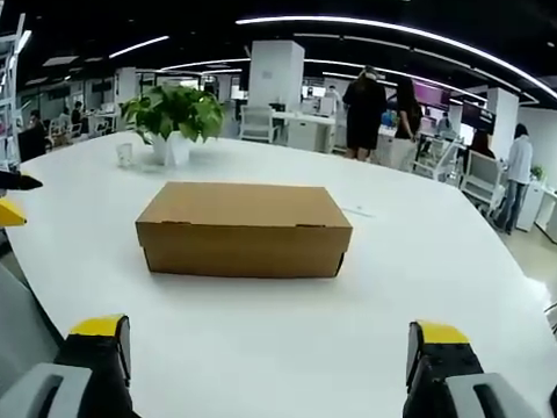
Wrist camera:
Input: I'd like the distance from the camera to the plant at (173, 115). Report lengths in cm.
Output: 71.8 centimeters
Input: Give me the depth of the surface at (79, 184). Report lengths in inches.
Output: 24.3 inches
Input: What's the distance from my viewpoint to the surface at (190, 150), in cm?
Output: 106.2 centimeters
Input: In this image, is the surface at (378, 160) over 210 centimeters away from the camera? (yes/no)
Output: yes
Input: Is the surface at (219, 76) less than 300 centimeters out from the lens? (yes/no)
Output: no
